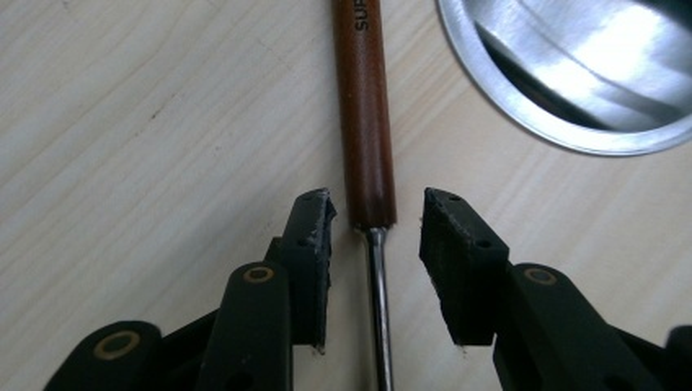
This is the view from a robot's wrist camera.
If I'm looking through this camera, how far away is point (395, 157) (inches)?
Approximately 5.5 inches.
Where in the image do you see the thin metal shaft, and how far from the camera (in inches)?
(377, 310), 5.1 inches
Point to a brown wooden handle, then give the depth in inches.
(368, 121), 5.0 inches
